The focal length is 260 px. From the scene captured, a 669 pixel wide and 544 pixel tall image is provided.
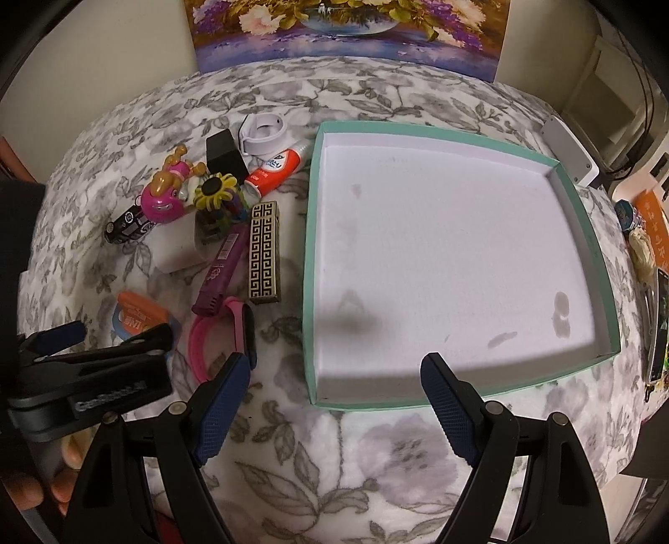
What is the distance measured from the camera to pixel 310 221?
0.553ft

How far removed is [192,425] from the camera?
6.3cm

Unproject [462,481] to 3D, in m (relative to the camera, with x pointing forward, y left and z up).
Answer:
(0.128, -0.093, -0.140)

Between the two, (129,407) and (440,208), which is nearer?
(129,407)

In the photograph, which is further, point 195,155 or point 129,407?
point 195,155

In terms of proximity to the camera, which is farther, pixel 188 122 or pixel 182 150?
pixel 188 122

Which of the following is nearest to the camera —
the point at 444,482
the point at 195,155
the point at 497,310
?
the point at 444,482

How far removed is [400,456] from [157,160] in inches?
15.97

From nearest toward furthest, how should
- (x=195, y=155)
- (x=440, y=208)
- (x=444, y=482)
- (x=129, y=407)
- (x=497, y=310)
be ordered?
(x=129, y=407), (x=444, y=482), (x=497, y=310), (x=440, y=208), (x=195, y=155)

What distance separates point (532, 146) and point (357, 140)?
26.4cm

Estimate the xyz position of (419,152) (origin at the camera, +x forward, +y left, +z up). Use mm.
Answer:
(221, -87, 136)

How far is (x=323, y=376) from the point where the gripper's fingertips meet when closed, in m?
0.04

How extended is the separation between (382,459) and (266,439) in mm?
78

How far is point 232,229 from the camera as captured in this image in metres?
0.19

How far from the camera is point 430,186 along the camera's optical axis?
20.6 centimetres

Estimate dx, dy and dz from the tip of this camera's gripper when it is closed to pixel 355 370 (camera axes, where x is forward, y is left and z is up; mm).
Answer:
(31, -13, -17)

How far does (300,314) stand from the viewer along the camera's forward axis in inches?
6.95

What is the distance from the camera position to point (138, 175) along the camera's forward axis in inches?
9.49

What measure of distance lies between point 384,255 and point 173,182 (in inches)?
6.83

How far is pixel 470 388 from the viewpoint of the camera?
7.9cm

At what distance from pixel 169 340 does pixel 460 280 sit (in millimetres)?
205

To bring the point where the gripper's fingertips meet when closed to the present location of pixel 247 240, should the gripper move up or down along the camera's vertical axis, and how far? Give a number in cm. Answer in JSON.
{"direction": "up", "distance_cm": 7.3}

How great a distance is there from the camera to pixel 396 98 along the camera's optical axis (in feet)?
0.85

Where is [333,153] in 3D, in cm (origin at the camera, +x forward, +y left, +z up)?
(22.3, 0.0, 12.9)

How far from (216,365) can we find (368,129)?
238 millimetres

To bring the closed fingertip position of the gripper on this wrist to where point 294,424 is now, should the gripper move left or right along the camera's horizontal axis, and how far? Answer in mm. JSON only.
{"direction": "left", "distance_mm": 27}

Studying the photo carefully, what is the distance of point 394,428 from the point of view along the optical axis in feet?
0.48
